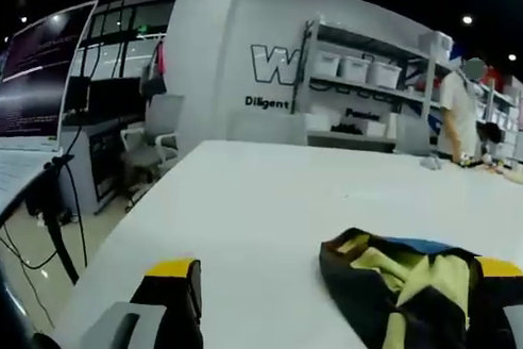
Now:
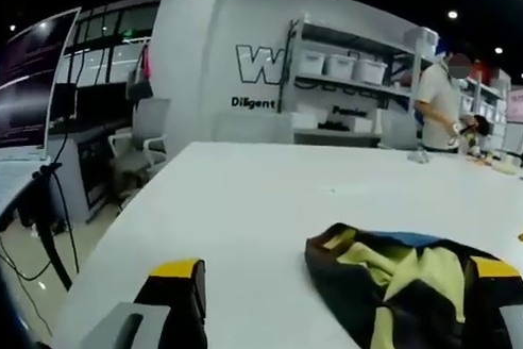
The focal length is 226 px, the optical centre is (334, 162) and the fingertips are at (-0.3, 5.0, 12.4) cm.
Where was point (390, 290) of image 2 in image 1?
[403, 296]
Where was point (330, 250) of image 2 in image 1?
[343, 254]
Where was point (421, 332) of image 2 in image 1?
[433, 340]
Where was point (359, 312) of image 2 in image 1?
[372, 318]
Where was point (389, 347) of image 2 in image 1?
out of view
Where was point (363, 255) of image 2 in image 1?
[376, 261]
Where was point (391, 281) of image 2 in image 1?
[404, 287]
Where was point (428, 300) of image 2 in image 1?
[441, 308]
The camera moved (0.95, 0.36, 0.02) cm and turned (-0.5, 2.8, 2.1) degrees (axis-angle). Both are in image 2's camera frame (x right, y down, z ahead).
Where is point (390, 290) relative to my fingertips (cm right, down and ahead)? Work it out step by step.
In image 1: (403, 296)
Lens distortion: too large to triangulate
Depth by eye ≈ 21.9 cm
Right of the camera ≈ 6.3 cm
Down from the camera ≈ 14.4 cm
From the fingertips = (right, down, depth) − fingertips = (6.3, 14.4, 21.9) − (-0.3, 5.0, 12.4) = (6.6, 9.4, 9.5) cm
Between the fingers? no
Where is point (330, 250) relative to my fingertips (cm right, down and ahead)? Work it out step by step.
In image 1: (343, 254)
Lens distortion: small
Without the rotation = (343, 254) rotated by (0.5, -2.8, -2.1) degrees = (335, 251)
Shift in x = 335 − 330 = 5 px, too small to triangulate
Depth by eye ≈ 30.4 cm
Right of the camera ≈ -0.6 cm
Down from the camera ≈ 12.5 cm
From the fingertips = (right, down, depth) − fingertips = (-0.6, 12.5, 30.4) − (-0.3, 5.0, 12.4) = (-0.3, 7.5, 18.0) cm
Between the fingers? no
